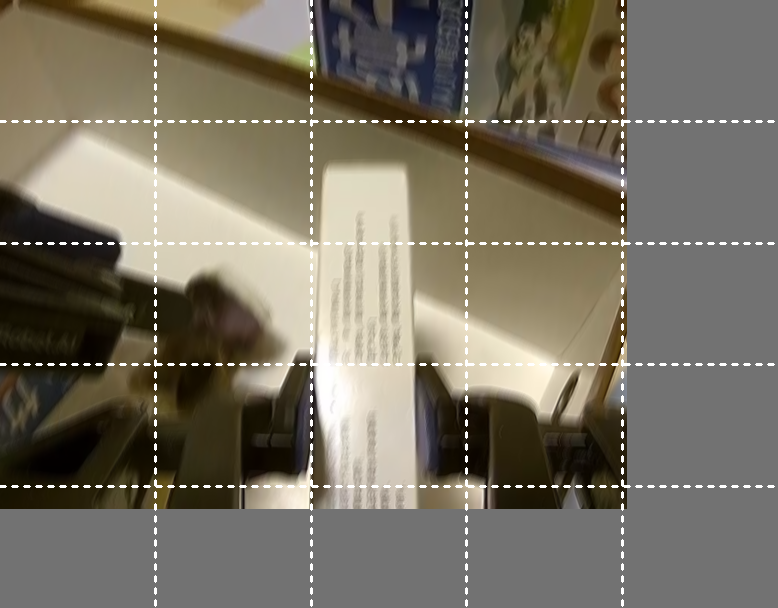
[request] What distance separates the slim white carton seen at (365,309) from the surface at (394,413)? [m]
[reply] 0.026
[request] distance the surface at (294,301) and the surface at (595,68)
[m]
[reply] 0.193
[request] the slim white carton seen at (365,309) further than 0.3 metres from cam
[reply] No.
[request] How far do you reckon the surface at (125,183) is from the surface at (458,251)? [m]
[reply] 0.209
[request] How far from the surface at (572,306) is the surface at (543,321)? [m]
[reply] 0.022
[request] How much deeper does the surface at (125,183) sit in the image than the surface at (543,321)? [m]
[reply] 0.106
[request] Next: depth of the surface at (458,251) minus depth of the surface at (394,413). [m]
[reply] 0.100
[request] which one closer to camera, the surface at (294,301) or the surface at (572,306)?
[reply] surface at (572,306)
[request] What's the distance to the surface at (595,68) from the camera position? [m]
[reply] 0.254
